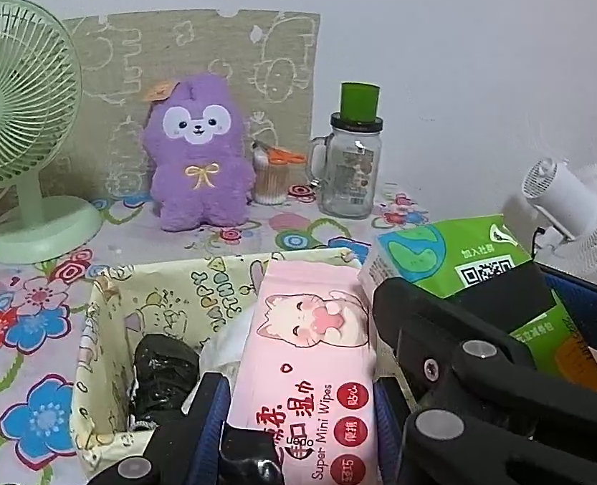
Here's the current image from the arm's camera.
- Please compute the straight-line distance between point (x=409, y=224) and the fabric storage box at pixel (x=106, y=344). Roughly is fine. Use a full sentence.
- As the crow flies, point (x=409, y=224) to the fabric storage box at pixel (x=106, y=344) is 0.47 meters.
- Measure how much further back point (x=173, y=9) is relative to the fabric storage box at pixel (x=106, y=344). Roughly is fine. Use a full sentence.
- The extra depth of point (x=173, y=9) over the fabric storage box at pixel (x=106, y=344) is 0.29 meters.
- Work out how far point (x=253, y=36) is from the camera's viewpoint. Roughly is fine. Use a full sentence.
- In camera coordinates, point (x=253, y=36) has a depth of 0.60 meters.
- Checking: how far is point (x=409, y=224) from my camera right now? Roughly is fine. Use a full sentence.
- In camera coordinates, point (x=409, y=224) has a depth of 0.62 meters.
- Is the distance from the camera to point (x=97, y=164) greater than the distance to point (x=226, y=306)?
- yes
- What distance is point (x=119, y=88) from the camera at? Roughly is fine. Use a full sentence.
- Point (x=119, y=88) lies at roughly 0.58 meters from the camera.
